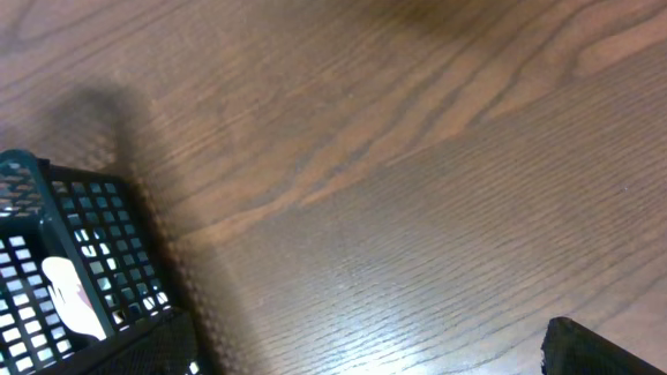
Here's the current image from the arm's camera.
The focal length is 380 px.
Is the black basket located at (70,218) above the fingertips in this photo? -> Yes.
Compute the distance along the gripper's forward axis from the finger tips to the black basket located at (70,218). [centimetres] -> Measured along the approach axis, the fingertips are short of the black basket located at (70,218) by 15.2 centimetres.
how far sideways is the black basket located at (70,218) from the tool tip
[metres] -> The lateral move that lines the hand up with the black basket located at (70,218) is 0.201 metres to the left.
